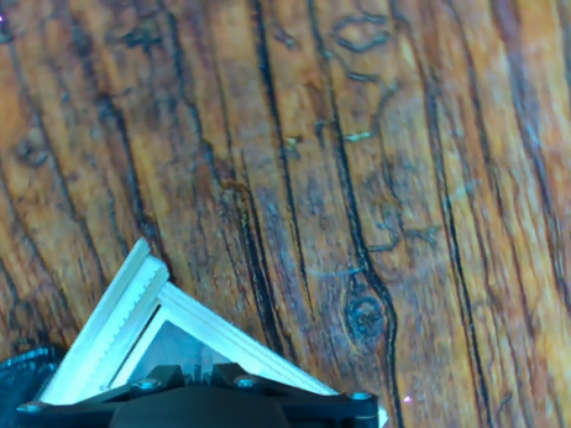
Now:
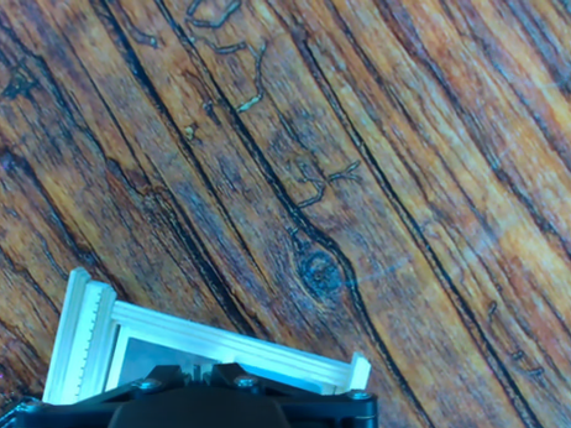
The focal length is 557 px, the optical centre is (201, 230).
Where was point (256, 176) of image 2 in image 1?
[338, 207]
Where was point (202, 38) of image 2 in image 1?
[338, 57]
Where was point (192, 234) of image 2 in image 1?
[257, 240]
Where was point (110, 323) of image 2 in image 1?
[154, 301]
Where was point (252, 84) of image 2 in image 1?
[369, 119]
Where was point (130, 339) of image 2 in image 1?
[166, 322]
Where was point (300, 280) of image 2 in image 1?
[344, 317]
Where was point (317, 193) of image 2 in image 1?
[389, 243]
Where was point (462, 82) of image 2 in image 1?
[560, 187]
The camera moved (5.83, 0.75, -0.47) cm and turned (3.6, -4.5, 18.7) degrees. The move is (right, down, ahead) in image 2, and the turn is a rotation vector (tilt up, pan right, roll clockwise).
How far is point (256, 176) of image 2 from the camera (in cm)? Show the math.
Same point in image 1: (338, 207)
Lens distortion: small
Corrected for the turn = (338, 207) rotated by (-3.6, 4.5, -18.7) degrees = (375, 191)
Parallax in x = 375 - 256 = 119 px
Pixels from centre = 375 - 201 = 174 px
Depth = (focal length * move right - pixels from centre * move ahead) / parallax = (557 * 5.83 - 174 * (-0.47)) / 119 = (3247.31 - (-81.78)) / 119 = 3329.09 / 119 = 28.0 cm
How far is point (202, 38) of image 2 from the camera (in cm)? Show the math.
Same point in image 1: (338, 57)
Lens distortion: small
Corrected for the turn = (338, 57) rotated by (-3.6, 4.5, -18.7) degrees = (324, 50)
Parallax in x = 324 - 202 = 122 px
Pixels from centre = 324 - 201 = 123 px
Depth = (focal length * move right - pixels from centre * move ahead) / parallax = (557 * 5.83 - 123 * (-0.47)) / 122 = (3247.31 - (-57.81)) / 122 = 3305.12 / 122 = 27.1 cm
